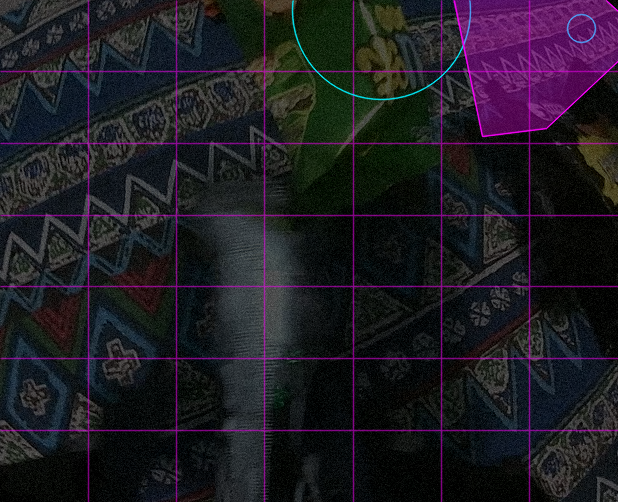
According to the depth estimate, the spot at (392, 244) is 5.7 in from the camera.
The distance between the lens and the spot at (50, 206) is 4.9 in.
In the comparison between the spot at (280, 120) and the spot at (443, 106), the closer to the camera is the spot at (280, 120).
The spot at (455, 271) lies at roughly 5.8 in from the camera.
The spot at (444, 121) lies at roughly 6.6 in from the camera.
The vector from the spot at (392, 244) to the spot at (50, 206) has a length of 5.4 in.
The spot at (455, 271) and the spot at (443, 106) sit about 3.2 in from each other.
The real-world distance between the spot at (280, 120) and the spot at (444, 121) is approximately 3.2 in.
